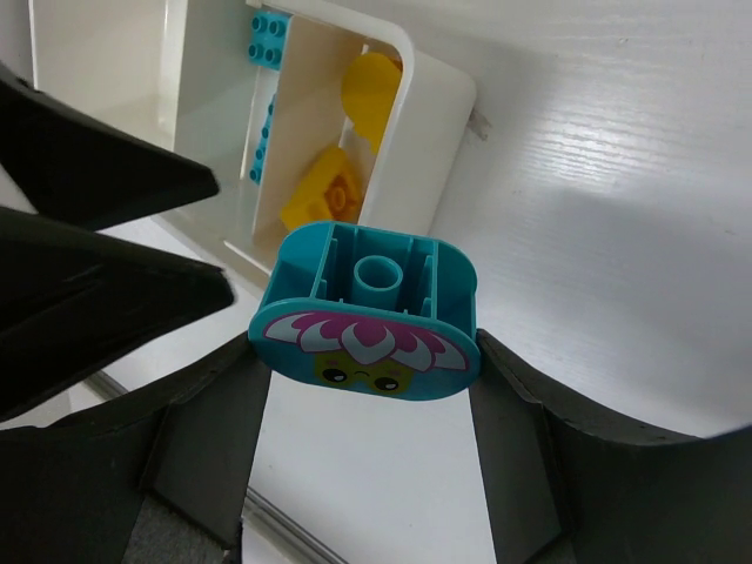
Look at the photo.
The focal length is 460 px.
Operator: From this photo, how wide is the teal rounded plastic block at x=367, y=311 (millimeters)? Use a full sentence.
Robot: For the teal rounded plastic block at x=367, y=311, the width is 59 millimeters.
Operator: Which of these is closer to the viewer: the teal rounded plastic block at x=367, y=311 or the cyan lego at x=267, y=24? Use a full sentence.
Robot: Depth-wise, of the teal rounded plastic block at x=367, y=311 and the cyan lego at x=267, y=24, the nearer is the teal rounded plastic block.
